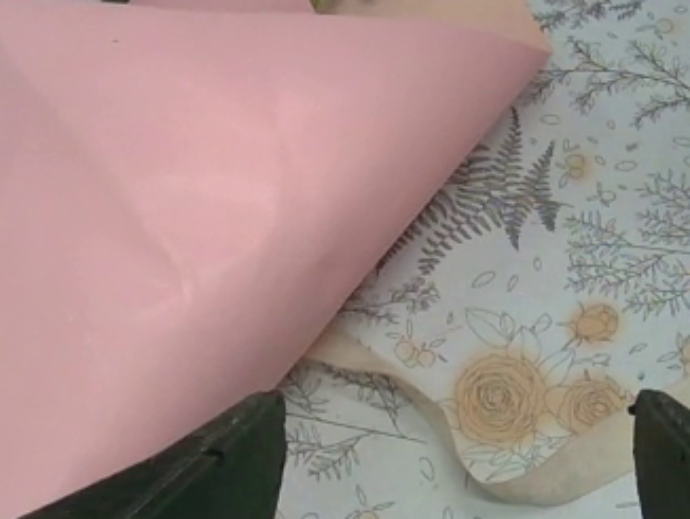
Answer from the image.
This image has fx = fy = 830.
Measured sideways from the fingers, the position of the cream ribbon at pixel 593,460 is 5.6 cm right.
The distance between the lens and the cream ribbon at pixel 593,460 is 35.5 cm.
